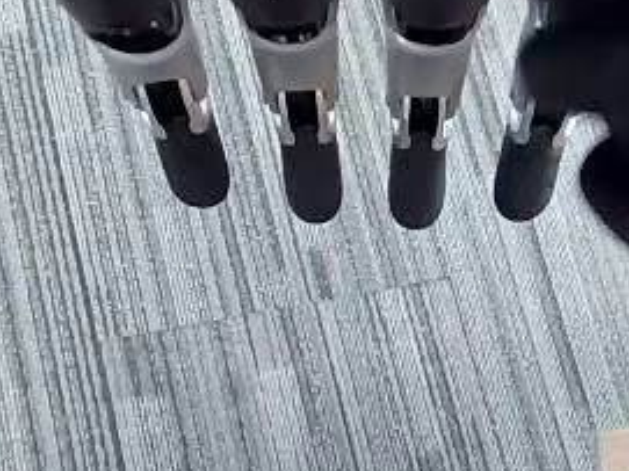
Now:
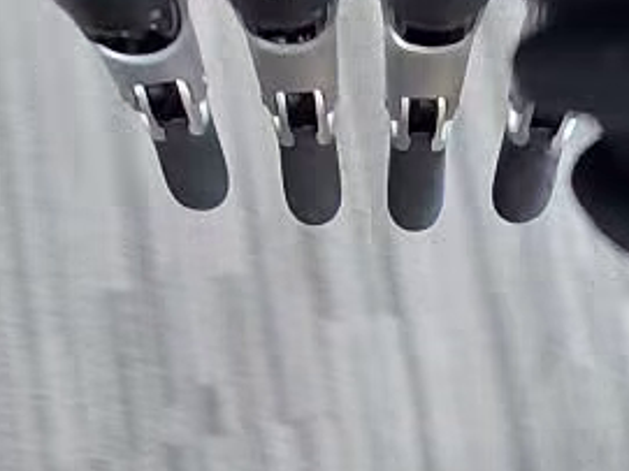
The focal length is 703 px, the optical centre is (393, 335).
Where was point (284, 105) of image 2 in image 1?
on the gripper
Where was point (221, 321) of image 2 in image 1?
hidden
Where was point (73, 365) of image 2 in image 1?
[185, 225]
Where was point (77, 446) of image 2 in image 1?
[193, 300]
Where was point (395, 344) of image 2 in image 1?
hidden
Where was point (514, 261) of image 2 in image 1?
out of view
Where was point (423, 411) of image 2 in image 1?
[544, 271]
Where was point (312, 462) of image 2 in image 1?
[426, 321]
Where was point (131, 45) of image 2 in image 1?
on the gripper
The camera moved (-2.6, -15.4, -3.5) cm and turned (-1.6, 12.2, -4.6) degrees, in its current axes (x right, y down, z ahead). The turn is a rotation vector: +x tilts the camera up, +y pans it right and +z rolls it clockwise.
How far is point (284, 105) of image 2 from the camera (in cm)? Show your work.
Same point in image 1: it moves with the camera, so can't triangulate
Depth by eye ≈ 16.2 cm
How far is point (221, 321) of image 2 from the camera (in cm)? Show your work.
Same point in image 1: hidden, so can't triangulate
Depth by eye ≈ 64.2 cm
